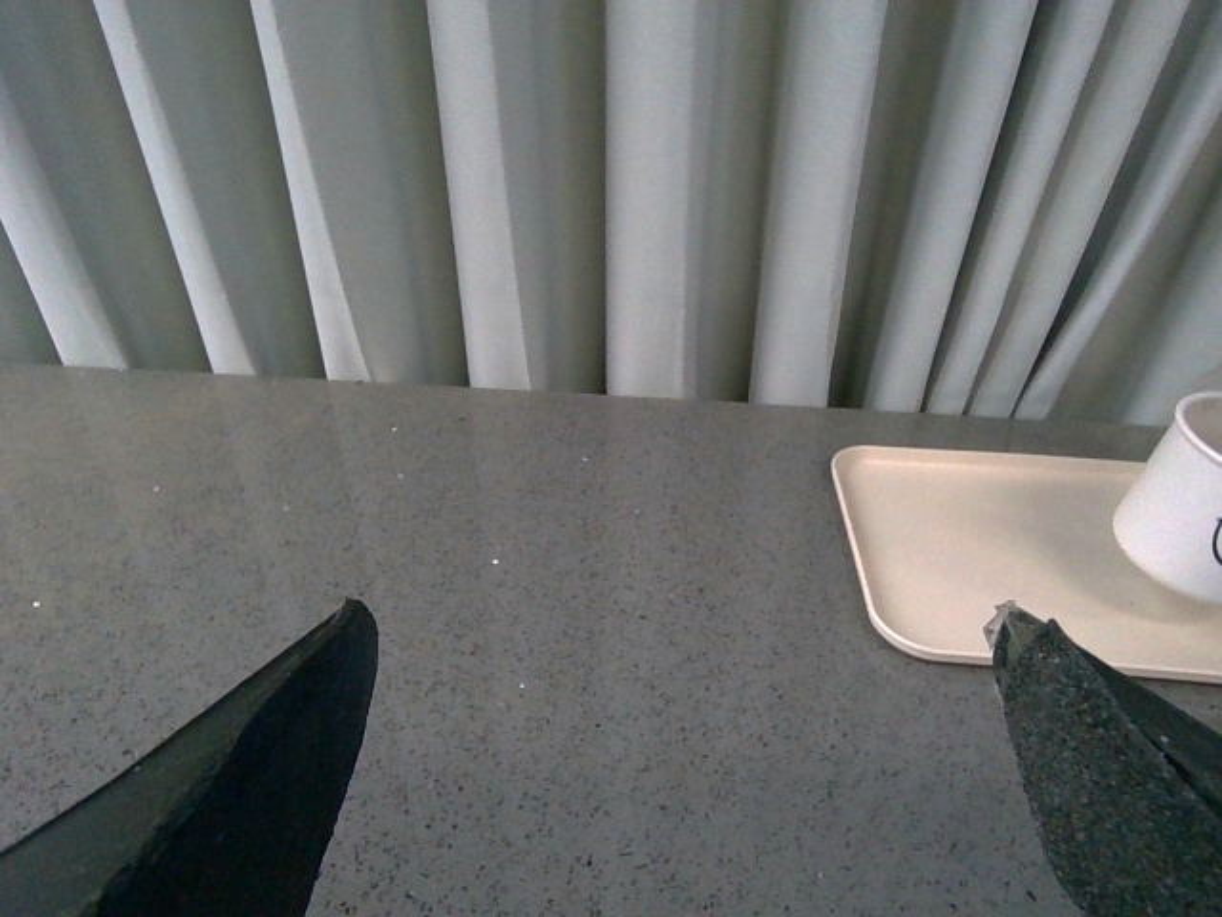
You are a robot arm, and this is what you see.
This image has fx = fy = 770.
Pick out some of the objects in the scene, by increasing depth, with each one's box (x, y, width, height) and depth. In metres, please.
white mug: [1113, 392, 109, 212], 0.380 m
beige tray: [832, 447, 390, 237], 0.516 m

